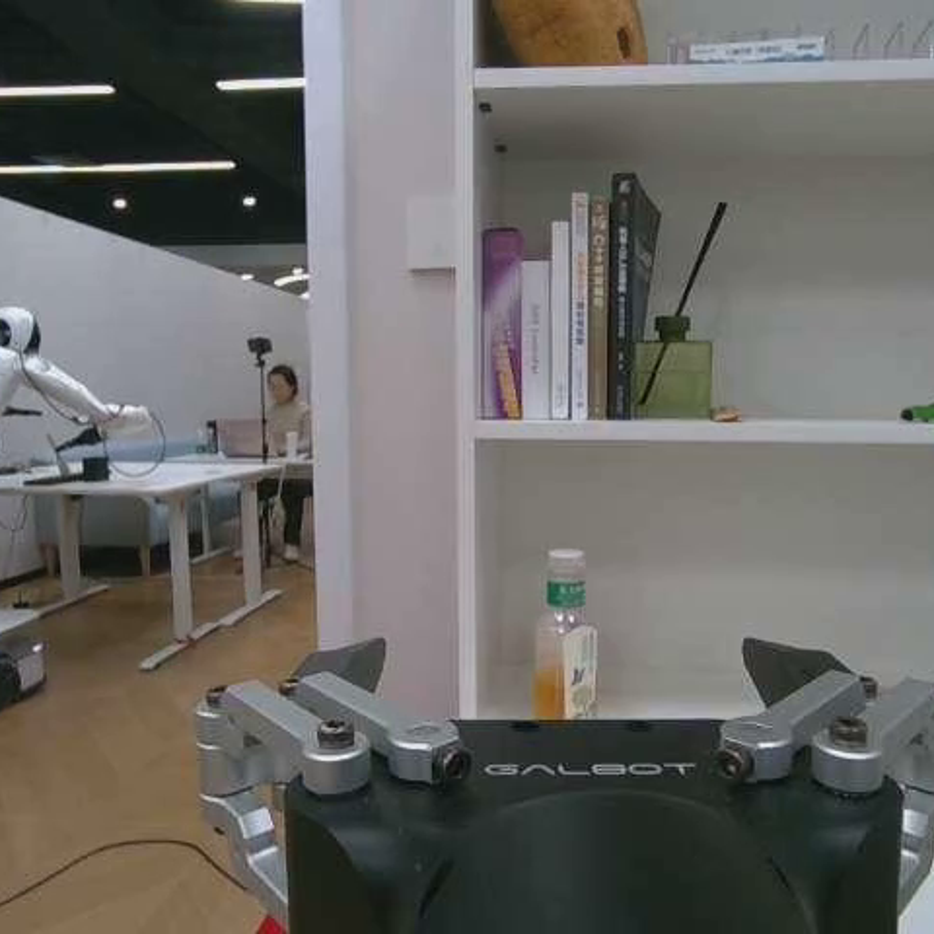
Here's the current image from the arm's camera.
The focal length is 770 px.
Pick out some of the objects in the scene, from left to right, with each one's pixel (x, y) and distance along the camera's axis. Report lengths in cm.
laptop: [234, 436]; 438.5 cm
purple book: [502, 248]; 81.4 cm
white book: [536, 275]; 81.4 cm
white book: [559, 230]; 79.8 cm
plastic juice bottle: [565, 674]; 80.2 cm
white book: [580, 201]; 79.0 cm
black book: [635, 220]; 80.9 cm
green diffuser bottle: [674, 372]; 86.4 cm
white book: [794, 49]; 79.4 cm

